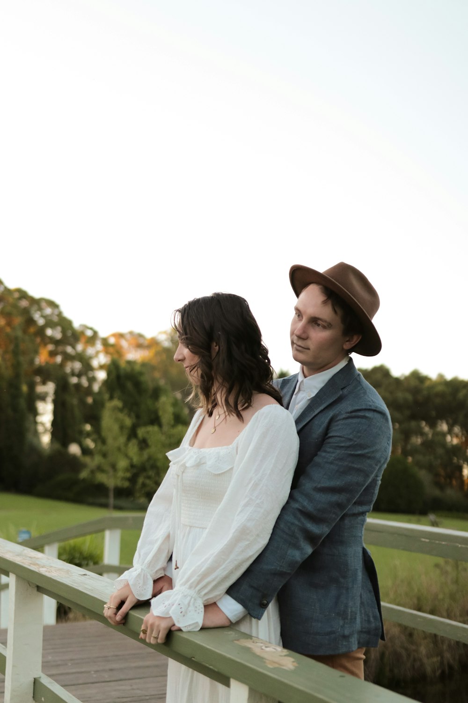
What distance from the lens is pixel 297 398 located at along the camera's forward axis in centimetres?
188

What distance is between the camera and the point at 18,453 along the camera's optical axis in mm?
26828

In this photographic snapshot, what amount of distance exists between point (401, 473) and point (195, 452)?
12058 mm

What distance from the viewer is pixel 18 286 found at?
31.6 meters

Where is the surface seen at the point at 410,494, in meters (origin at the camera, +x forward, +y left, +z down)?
(13.05, -3.29, 2.66)

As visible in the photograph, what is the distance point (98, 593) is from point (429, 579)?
472 centimetres

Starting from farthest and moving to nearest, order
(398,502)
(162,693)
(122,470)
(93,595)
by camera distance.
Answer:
(122,470), (398,502), (162,693), (93,595)

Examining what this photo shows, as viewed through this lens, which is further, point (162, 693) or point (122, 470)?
point (122, 470)

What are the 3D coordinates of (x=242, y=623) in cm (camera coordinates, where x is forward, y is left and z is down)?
(152, -2, 59)

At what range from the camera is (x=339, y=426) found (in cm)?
160

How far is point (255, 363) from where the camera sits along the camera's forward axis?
5.51 feet

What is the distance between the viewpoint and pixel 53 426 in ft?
91.5

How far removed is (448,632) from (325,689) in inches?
84.0

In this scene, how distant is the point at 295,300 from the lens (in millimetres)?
1956

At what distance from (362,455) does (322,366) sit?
351 mm

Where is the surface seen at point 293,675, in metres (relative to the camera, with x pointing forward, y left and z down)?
(1.03, -0.09, 0.48)

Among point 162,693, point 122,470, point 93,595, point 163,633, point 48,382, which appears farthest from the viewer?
point 48,382

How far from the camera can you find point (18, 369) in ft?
90.3

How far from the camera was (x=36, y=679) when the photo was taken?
1.96 m

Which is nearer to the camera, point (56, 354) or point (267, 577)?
point (267, 577)

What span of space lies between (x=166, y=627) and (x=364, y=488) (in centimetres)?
54

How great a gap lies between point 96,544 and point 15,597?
20.8 ft
